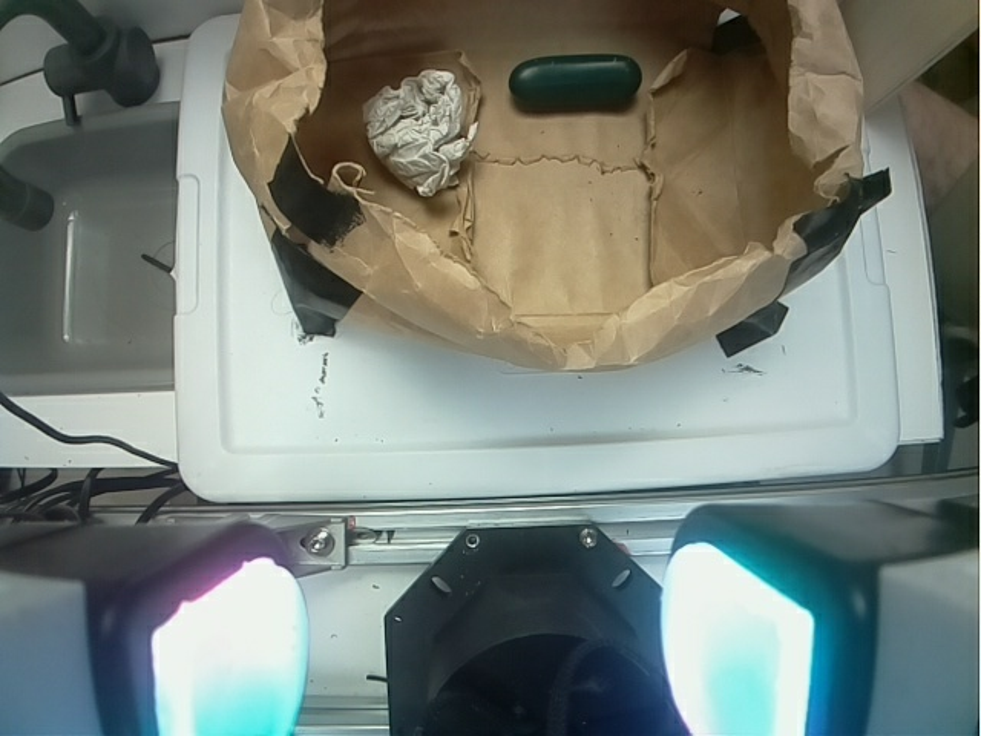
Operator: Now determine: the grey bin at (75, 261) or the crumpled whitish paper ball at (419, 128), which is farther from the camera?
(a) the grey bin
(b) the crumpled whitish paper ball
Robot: a
